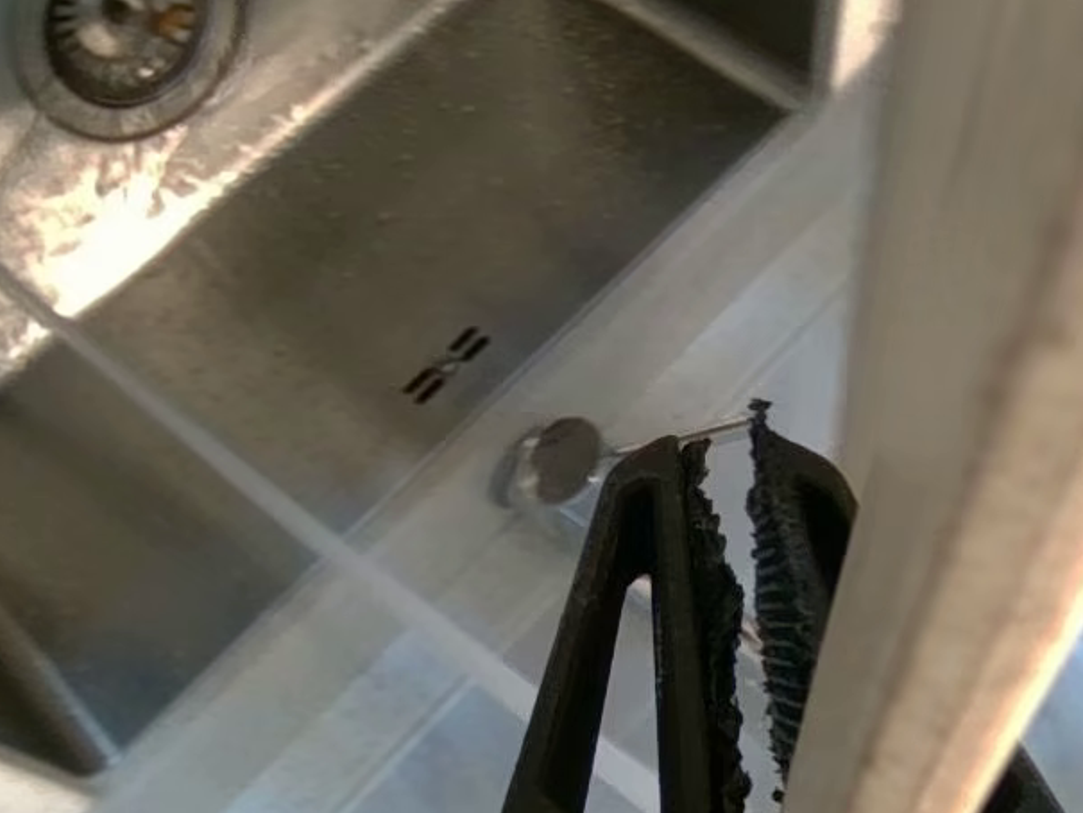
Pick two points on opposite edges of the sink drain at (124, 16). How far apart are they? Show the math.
Real span ≈ 10.5 cm
Endpoints: (15, 16), (238, 16)
Span in pixels = 238 − 15 = 223 px
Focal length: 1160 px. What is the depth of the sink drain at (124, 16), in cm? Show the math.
Depth = focal length × real span / span in pixels = 1160 × 10.5 / 223 = 54.6 cm
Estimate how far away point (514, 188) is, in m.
0.618
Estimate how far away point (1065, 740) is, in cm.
58.4
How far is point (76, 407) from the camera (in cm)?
57.6
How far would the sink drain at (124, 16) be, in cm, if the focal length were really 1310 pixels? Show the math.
Depth = focal length × real span / span in pixels = 1310 × 10.5 / 223 = 61.7 cm
